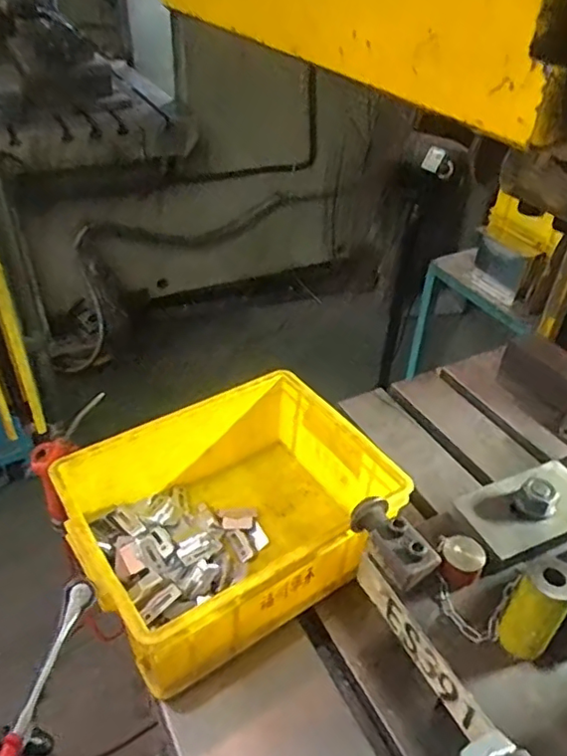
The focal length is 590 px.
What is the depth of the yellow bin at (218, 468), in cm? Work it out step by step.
Endpoints: (99, 605), (378, 447)
Physical size ~ 38.0 cm
Apparent size = sqrt((378 - 99)**2 + (605 - 447)**2) = 321 px
Distance from the camera = focal length * physical size / apparent size = 590 * 38.0 / 321 = 69.8 cm
